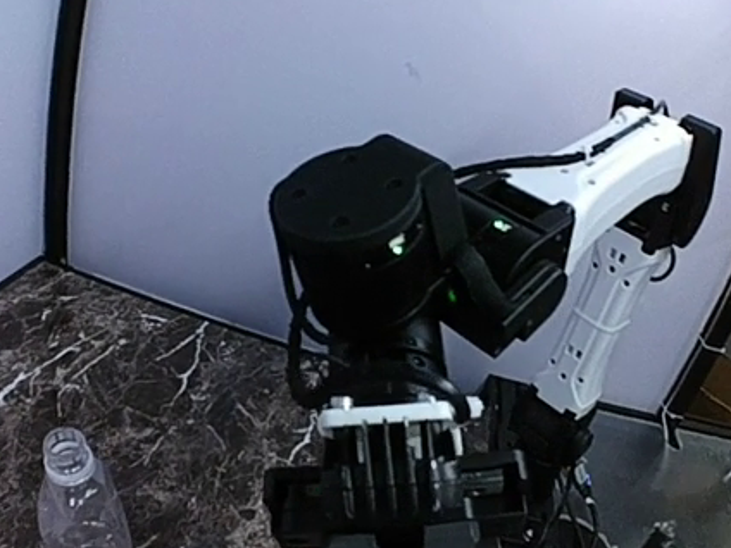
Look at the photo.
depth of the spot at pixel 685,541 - 60.1 cm
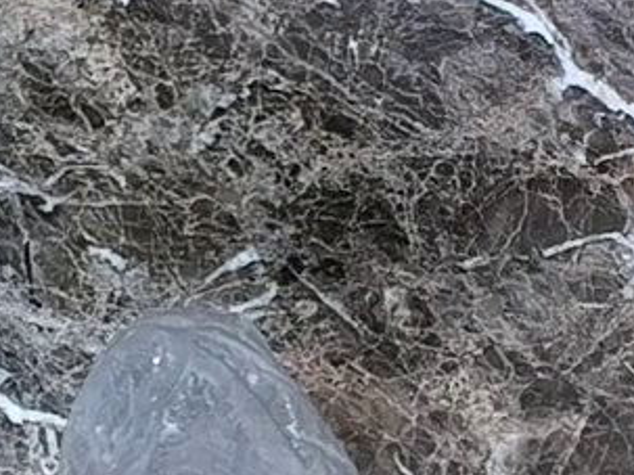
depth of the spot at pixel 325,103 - 28.5 cm
